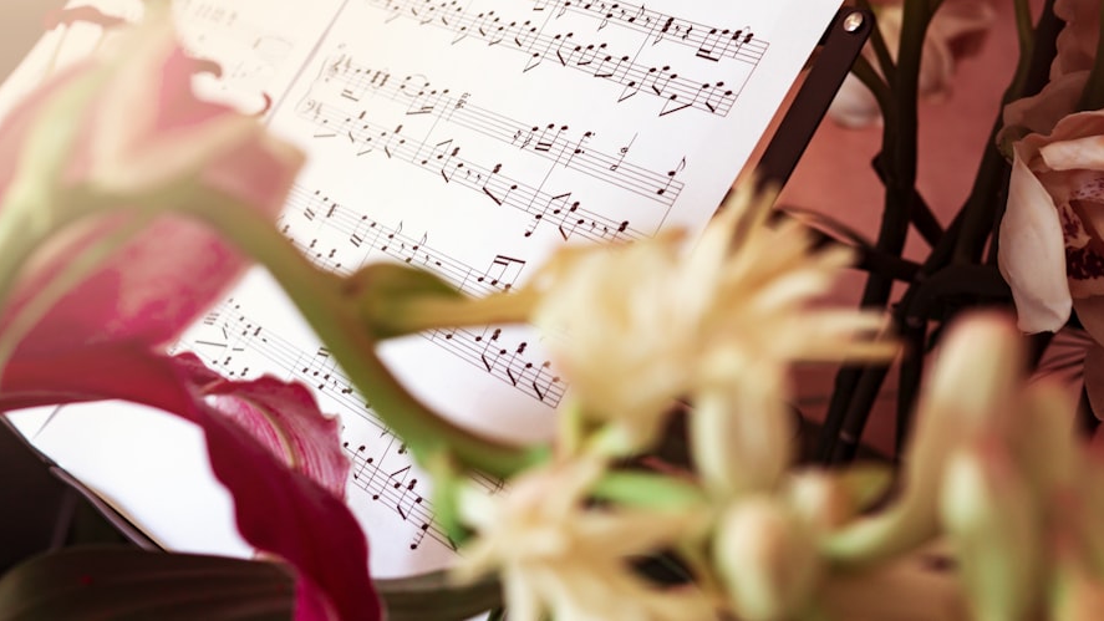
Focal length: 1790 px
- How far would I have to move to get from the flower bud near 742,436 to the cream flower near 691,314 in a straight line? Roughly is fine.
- About 21mm
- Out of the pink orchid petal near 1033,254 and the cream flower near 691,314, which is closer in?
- The cream flower
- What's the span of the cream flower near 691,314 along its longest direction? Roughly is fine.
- About 49mm
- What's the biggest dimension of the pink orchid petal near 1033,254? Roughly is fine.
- About 49mm
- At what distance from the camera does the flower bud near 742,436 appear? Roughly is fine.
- About 281mm
